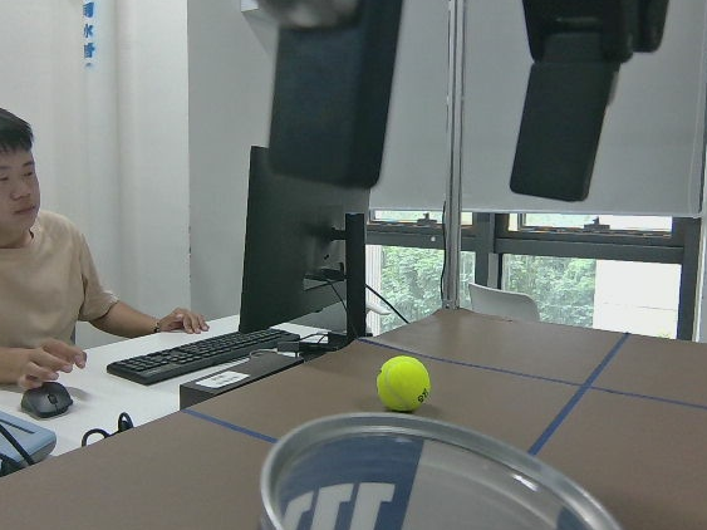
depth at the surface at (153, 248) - 2.38 m
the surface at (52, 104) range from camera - 2.46 m
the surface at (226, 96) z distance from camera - 2.41 m
